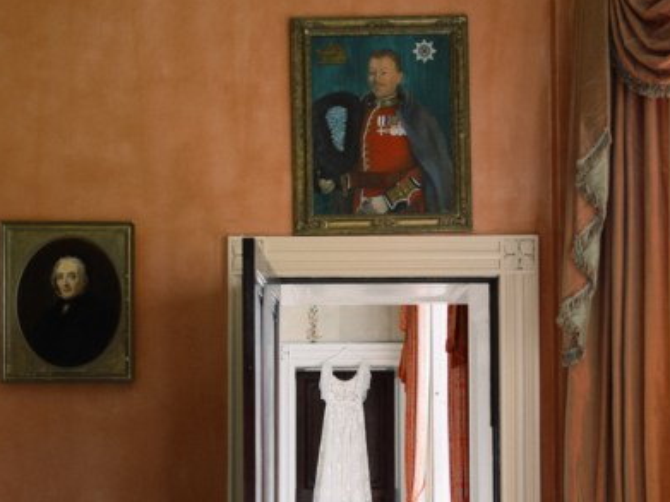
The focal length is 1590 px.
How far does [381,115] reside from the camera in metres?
6.82

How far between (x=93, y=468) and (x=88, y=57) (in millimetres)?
1754

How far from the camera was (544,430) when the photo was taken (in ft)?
22.1

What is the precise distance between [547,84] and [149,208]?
70.2 inches

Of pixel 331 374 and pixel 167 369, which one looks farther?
pixel 331 374

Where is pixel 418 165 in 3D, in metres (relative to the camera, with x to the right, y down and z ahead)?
(0.36, -0.37, 6.80)

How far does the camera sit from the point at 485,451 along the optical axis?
7.13 meters

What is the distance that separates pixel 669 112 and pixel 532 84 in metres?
0.99

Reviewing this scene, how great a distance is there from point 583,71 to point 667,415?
1.41 m

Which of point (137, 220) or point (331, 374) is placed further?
point (331, 374)

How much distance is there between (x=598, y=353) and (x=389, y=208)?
3.70 feet

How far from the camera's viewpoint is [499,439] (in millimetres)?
6776

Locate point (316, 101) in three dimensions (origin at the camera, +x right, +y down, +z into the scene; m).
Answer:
(-0.08, -0.64, 6.83)

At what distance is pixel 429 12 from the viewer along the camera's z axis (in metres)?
6.87

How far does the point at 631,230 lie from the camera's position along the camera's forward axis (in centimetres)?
604

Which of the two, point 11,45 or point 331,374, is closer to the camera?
point 11,45

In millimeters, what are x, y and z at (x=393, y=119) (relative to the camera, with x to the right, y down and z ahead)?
(250, -565, 6818)

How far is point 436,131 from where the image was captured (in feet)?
22.3

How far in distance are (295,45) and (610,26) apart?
1.42m

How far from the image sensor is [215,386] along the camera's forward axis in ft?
22.2

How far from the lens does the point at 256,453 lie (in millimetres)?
5782
